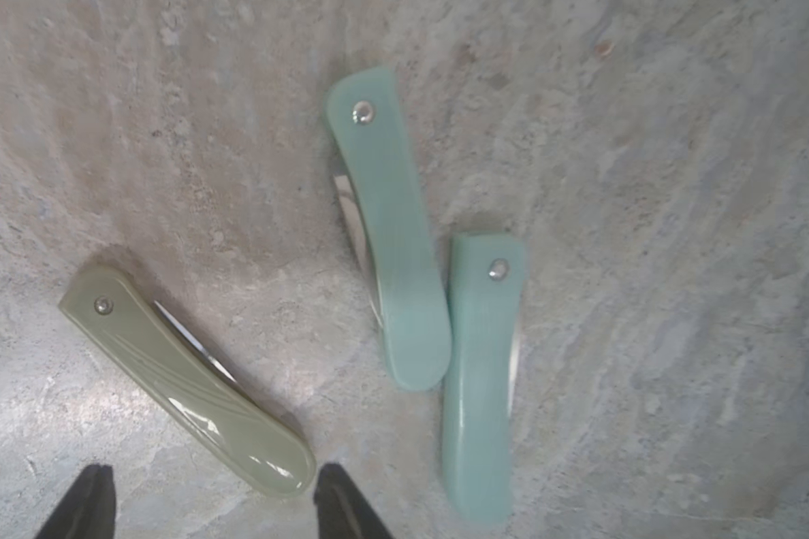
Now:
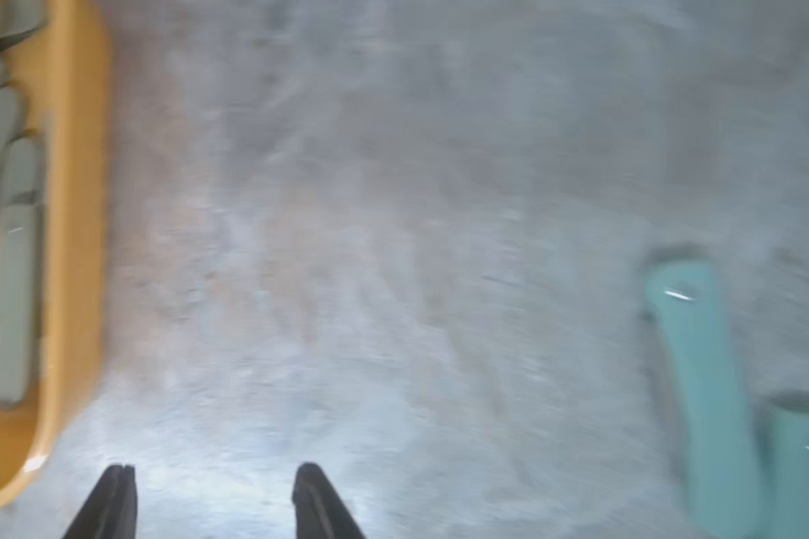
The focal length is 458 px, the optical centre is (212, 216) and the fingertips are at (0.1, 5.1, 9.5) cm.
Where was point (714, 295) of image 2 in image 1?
[396, 110]
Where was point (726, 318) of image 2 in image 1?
[411, 141]
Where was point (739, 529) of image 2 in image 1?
[433, 374]
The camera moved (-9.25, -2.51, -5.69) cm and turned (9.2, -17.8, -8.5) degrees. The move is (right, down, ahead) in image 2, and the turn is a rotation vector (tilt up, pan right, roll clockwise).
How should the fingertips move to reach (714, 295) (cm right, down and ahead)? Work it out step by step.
Match in image 1: (396, 110)
Lens distortion: small
Without the rotation = (396, 110) rotated by (-9.2, 17.8, 8.5) degrees = (597, 217)
Disparity in x = 597 - 714 = -117 px
Pixels from centre = 597 - 212 = 385 px
Depth = (focal length × move right - pixels from centre × move ahead) / disparity = (458 × (-9.25) - 385 × (-5.69)) / (-117) = (-4236.5 - (-2190.65)) / (-117) = -2045.85 / (-117) = 17.5 cm
Right of the camera ≈ 19.2 cm
Down from the camera ≈ 2.7 cm
Offset = (right, down, depth) - fingertips = (19.2, 2.7, 17.5) - (0.1, 5.1, 9.5) = (19.1, -2.4, 8.0) cm
Would closing now pinch that exact spot? no
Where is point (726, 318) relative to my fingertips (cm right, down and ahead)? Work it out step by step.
Match in image 1: (411, 141)
Lens distortion: small
Without the rotation = (411, 141) rotated by (-9.2, 17.8, 8.5) degrees = (616, 256)
Disparity in x = 616 - 726 = -110 px
Pixels from centre = 616 - 212 = 404 px
Depth = (focal length × move right - pixels from centre × move ahead) / disparity = (458 × (-9.25) - 404 × (-5.69)) / (-110) = (-4236.5 - (-2298.76)) / (-110) = -1937.74 / (-110) = 17.6 cm
Right of the camera ≈ 19.8 cm
Down from the camera ≈ 3.6 cm
Offset = (right, down, depth) - fingertips = (19.8, 3.6, 17.6) - (0.1, 5.1, 9.5) = (19.7, -1.5, 8.1) cm
Would closing now pinch that exact spot? no
